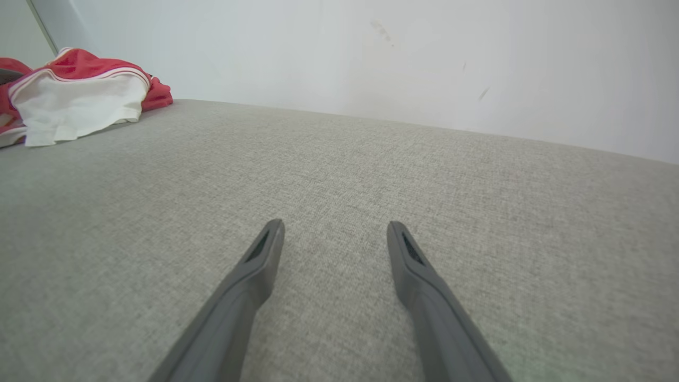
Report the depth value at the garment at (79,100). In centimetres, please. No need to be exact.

28

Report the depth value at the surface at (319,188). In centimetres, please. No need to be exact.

14

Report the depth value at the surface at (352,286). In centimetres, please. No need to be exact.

9

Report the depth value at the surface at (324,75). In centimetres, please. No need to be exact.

48

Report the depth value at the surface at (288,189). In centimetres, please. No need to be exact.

14

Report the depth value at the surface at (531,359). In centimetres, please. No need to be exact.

7

